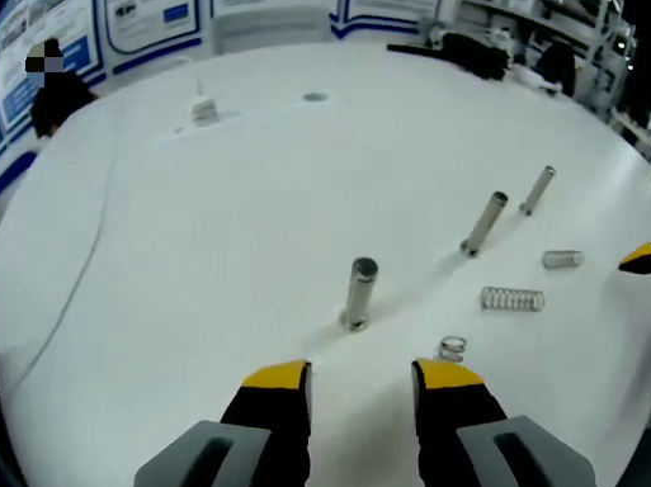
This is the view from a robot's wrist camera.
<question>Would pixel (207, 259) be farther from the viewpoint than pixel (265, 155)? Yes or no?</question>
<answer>no</answer>
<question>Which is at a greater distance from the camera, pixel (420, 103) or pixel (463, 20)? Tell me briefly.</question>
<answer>Between pixel (420, 103) and pixel (463, 20), the greater distance from the camera belongs to pixel (463, 20).</answer>
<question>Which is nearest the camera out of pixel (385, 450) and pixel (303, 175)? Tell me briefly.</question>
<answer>Between pixel (385, 450) and pixel (303, 175), the one closer to the camera is pixel (385, 450).</answer>
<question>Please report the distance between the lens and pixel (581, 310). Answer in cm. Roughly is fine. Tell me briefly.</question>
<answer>Relative to the camera, pixel (581, 310) sits at a depth of 15 centimetres.</answer>
